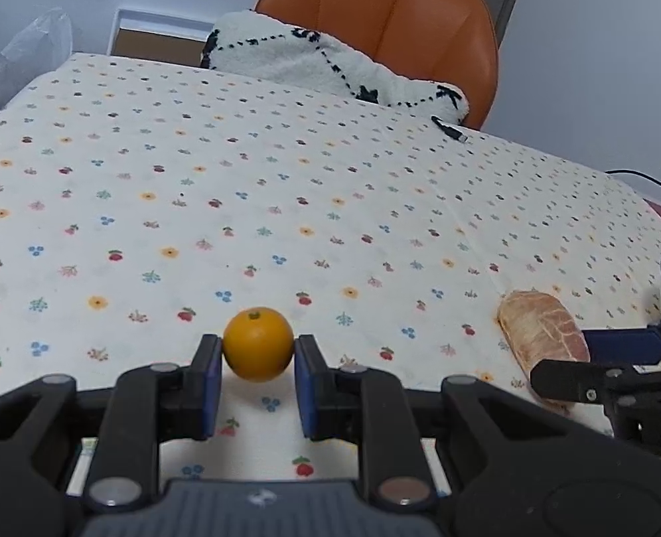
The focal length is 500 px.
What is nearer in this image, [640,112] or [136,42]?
[640,112]

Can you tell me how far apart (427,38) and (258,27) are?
1.083 feet

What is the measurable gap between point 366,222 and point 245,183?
78mm

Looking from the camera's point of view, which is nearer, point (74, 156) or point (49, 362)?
point (49, 362)

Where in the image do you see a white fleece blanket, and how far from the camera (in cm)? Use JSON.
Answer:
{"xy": [333, 69], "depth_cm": 80.0}

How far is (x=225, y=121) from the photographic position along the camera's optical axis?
36.1 cm

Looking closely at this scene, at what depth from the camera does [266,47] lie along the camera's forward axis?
0.772 m

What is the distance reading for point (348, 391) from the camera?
11.4 cm

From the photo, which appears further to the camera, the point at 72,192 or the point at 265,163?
the point at 265,163

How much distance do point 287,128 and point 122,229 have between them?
19.3 centimetres

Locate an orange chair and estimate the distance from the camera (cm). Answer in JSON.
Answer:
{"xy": [389, 12], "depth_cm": 88.4}

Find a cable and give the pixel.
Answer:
[449,130]

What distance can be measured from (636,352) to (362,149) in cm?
26.4

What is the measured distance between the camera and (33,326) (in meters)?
0.165

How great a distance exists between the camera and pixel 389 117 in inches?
19.09

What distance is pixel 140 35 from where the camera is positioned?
1356 millimetres

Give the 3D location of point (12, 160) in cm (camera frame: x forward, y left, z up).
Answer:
(23.8, 18.3, 6.1)

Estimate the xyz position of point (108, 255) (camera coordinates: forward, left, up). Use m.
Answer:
(0.210, 0.101, 0.005)

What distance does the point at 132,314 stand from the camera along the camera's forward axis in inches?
7.46

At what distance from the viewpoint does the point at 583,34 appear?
1.261 metres
